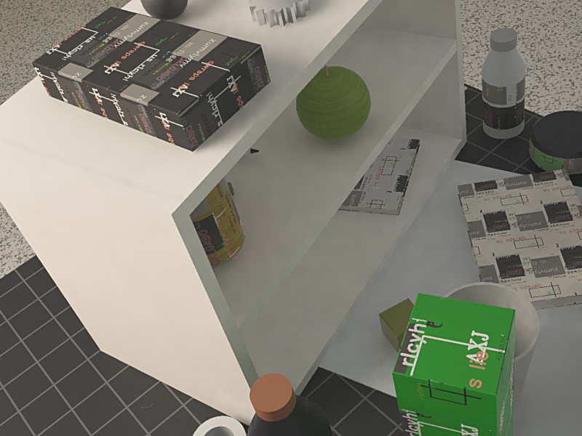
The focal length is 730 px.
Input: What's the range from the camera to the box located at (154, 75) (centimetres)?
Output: Close to 53.6 centimetres.
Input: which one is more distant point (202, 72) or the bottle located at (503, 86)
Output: The bottle located at (503, 86) is farther.
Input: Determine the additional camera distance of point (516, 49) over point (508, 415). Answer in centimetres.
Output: Depth difference is 28.3 centimetres.
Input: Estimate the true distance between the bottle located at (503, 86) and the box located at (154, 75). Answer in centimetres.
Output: Somewhere around 47.3 centimetres.
